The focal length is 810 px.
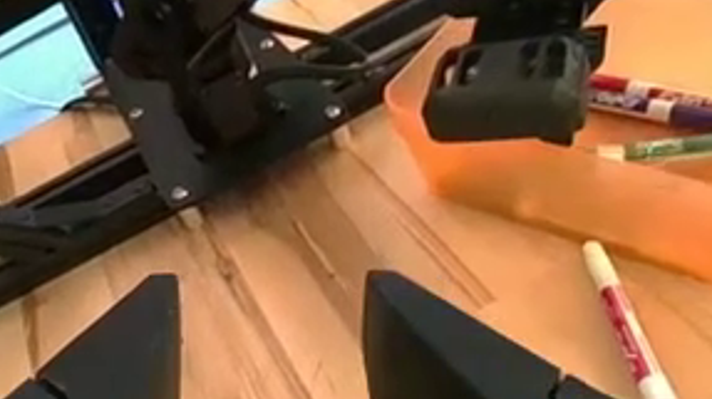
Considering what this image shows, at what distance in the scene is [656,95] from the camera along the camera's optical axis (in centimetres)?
46.0

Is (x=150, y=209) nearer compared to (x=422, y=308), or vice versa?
(x=422, y=308)

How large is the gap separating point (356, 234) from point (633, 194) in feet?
0.48

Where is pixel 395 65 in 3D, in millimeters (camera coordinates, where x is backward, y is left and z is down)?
(-536, -23, -88)

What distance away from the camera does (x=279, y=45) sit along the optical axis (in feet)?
1.82

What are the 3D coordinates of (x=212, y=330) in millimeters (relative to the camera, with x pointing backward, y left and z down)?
(-426, 78, 70)

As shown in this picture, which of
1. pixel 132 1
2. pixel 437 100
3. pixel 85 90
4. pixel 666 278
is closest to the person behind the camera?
pixel 437 100

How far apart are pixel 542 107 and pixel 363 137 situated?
226 millimetres

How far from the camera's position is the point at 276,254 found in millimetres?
455

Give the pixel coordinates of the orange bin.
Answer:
[685, 179]

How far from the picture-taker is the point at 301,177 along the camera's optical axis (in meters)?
0.50

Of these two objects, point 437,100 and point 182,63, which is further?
point 182,63

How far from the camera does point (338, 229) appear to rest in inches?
18.09

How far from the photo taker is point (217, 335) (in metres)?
0.42

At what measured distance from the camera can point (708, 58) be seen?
1.456ft

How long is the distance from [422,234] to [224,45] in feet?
0.51

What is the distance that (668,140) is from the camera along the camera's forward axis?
1.457 ft

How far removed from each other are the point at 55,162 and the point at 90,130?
39 mm
